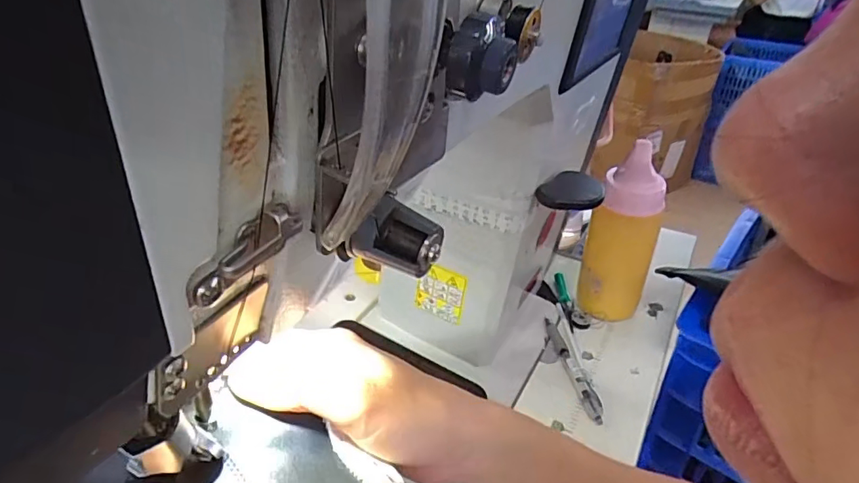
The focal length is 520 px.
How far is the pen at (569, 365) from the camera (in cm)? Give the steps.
Opposite edges: (548, 318), (600, 424)
True span parallel to the image plane ≈ 12.0 cm
Span in the image = sqrt((600 - 548)^2 + (424 - 318)^2) = 118 px
Distance = focal length * true span / span in the image = 520 * 12.0 / 118 = 52.9 cm
